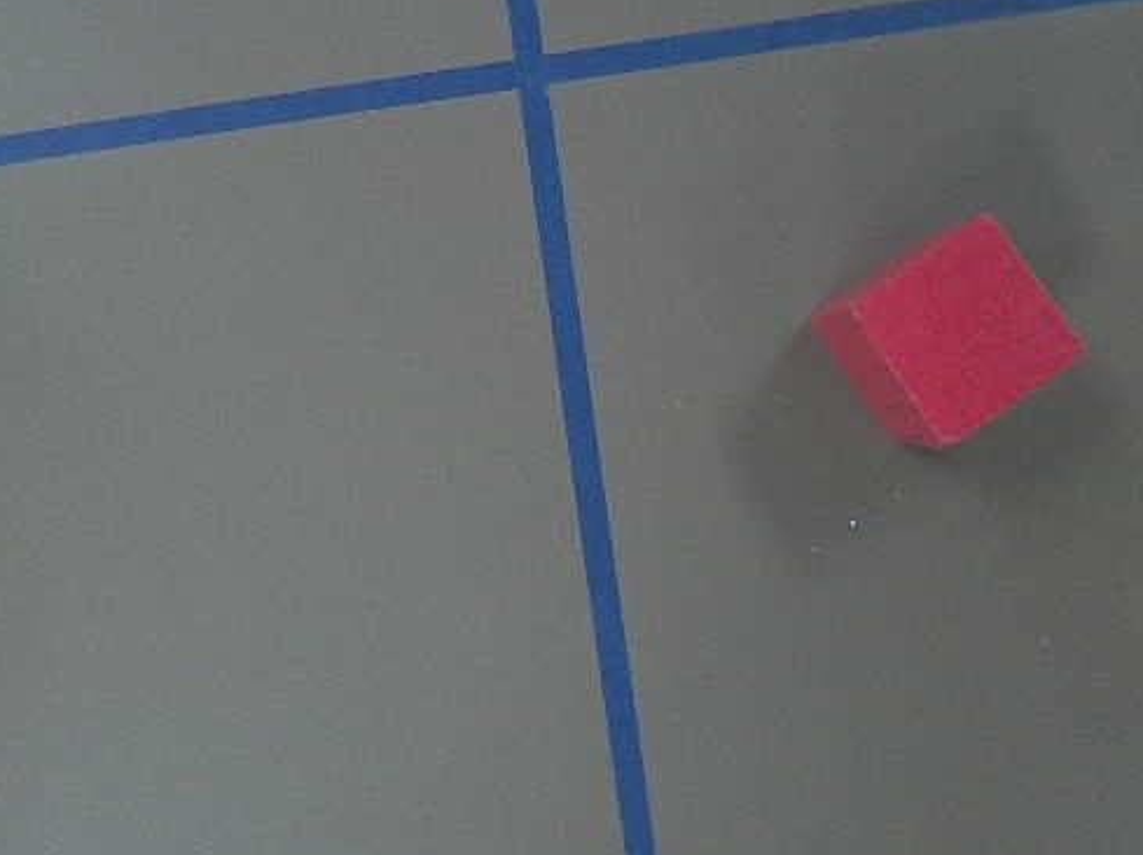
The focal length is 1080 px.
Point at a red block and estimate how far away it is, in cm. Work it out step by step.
Location: (950, 335)
Opposite edges: (863, 394), (1034, 275)
Size in pixels = √((1034 - 863)² + (394 - 275)²) = 208 px
Actual size ≈ 6.0 cm
Depth = focal length × actual size / size in pixels = 1080 × 6.0 / 208 = 31.2 cm
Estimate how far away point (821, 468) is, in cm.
35.9
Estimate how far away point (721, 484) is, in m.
0.360
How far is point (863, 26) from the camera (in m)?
0.361
